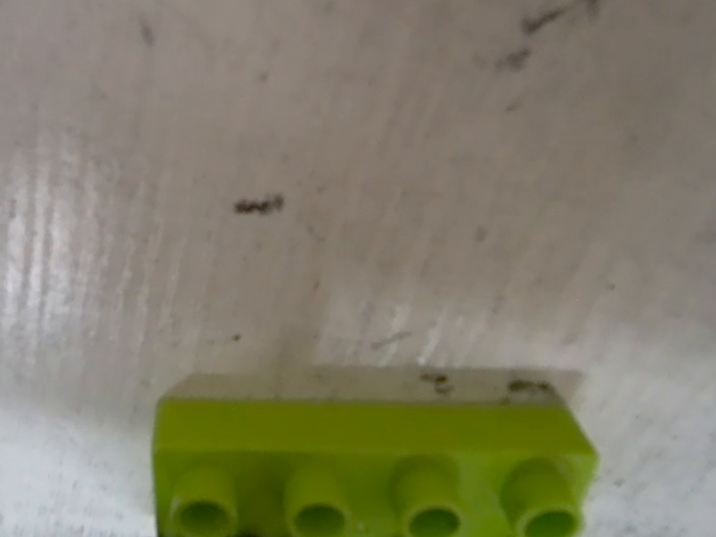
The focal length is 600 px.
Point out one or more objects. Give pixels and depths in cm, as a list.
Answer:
- lime-green oblong lego brick (370, 457): 9.3 cm

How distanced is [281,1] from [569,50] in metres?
0.04

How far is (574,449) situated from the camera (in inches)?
3.95

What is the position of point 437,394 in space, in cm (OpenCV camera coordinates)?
(1.1, 1.9, 10.3)

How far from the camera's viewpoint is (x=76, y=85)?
0.07m

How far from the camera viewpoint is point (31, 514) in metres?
0.10

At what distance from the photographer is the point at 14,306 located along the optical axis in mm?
78

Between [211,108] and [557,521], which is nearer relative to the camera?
[211,108]

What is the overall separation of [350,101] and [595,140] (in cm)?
3.3

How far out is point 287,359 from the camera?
94mm

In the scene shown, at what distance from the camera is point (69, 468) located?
3.71 inches

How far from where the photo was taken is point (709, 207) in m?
0.10

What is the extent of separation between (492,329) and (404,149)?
0.03 metres

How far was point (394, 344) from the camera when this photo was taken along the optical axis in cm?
9.7

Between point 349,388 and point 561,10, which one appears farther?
point 349,388

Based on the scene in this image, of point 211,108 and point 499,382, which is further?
point 499,382

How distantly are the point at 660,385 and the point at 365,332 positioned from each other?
5.0 cm

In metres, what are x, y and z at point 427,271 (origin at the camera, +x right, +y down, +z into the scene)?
(0.009, 0.000, 0.092)
